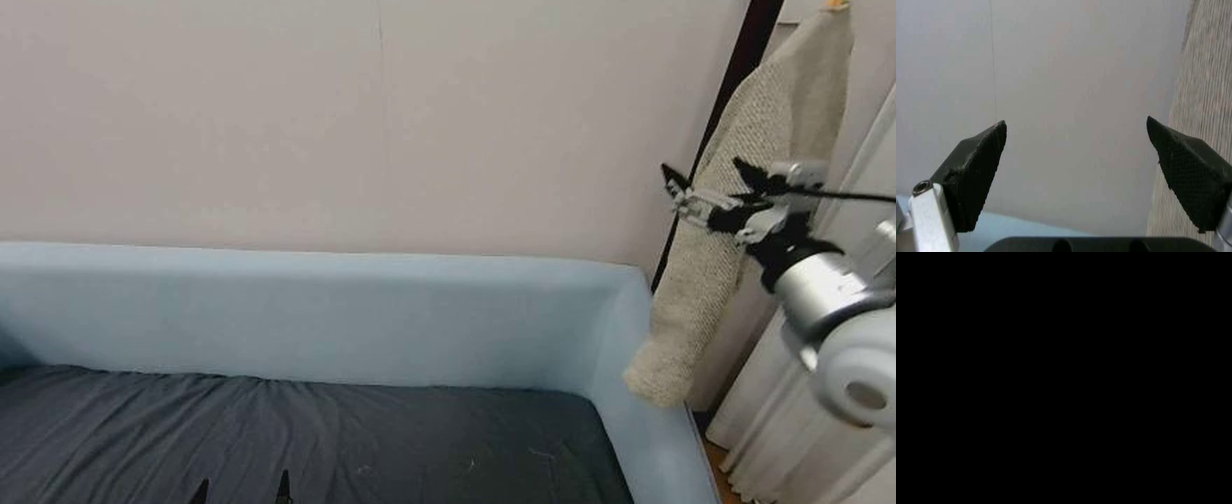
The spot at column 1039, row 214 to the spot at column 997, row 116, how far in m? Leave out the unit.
0.354
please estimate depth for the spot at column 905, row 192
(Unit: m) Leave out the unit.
0.878
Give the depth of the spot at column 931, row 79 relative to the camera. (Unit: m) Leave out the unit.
0.738
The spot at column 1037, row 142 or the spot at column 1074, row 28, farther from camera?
spot at column 1037, row 142
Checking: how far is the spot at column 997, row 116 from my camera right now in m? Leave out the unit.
0.692
